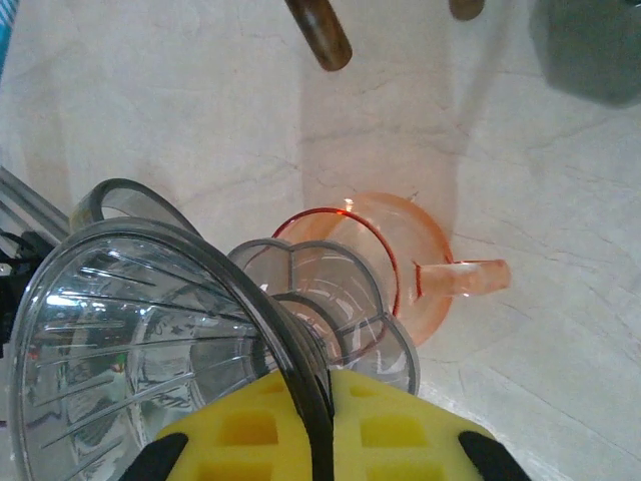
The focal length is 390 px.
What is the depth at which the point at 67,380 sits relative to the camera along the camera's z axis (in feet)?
0.41

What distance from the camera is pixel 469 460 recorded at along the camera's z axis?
0.06m

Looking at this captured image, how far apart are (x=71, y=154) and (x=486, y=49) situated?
0.40 meters

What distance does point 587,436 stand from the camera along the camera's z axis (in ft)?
0.70

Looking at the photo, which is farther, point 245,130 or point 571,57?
point 245,130

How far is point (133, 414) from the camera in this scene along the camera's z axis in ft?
0.45

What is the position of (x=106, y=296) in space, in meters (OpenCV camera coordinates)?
(-0.066, 0.017, 0.124)

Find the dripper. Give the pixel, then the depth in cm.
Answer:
(150, 341), 13.8 cm

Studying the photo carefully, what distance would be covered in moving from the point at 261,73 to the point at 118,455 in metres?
0.27

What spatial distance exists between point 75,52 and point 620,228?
0.50 metres

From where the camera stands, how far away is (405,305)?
0.26m

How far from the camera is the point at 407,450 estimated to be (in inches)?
2.31

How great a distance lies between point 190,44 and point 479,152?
10.11 inches

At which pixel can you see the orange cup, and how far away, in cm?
(401,251), 25.7 cm

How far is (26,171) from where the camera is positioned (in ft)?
1.47

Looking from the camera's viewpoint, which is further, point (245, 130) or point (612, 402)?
point (245, 130)

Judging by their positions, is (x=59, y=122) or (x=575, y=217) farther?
(x=59, y=122)

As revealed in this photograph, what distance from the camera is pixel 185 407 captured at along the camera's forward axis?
144 millimetres

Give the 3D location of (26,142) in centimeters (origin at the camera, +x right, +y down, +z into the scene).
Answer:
(-33.2, -11.4, 44.7)
